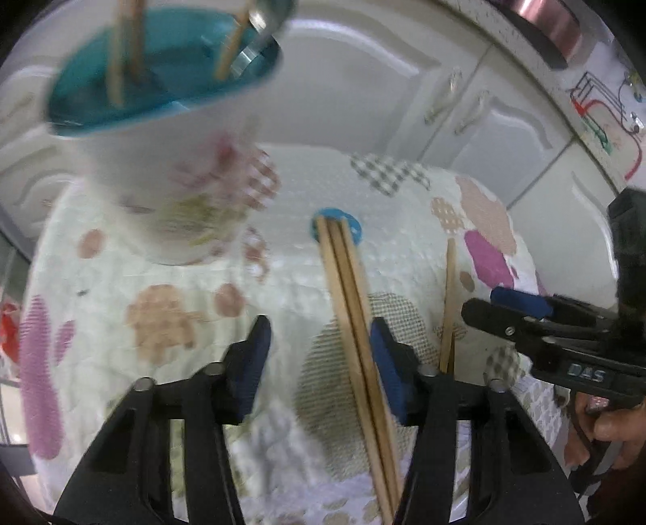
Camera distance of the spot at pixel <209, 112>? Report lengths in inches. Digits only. 2.6
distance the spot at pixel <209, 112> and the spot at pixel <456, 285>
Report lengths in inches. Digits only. 8.6
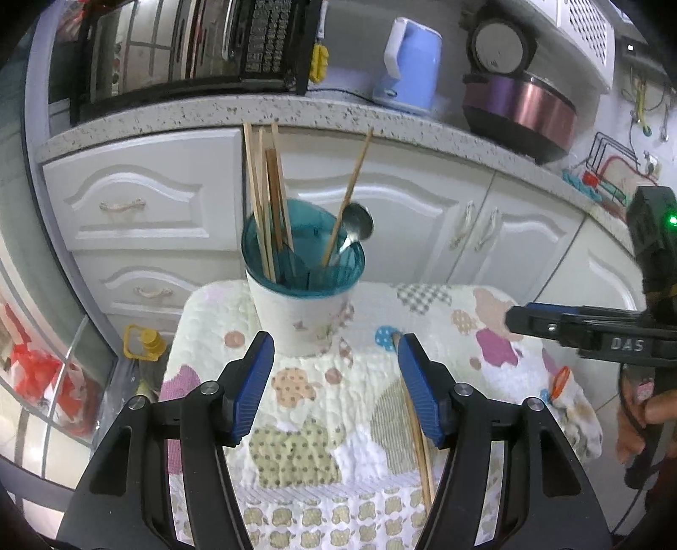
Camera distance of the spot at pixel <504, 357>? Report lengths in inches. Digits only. 12.8
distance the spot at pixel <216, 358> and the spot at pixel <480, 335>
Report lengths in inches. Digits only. 14.8
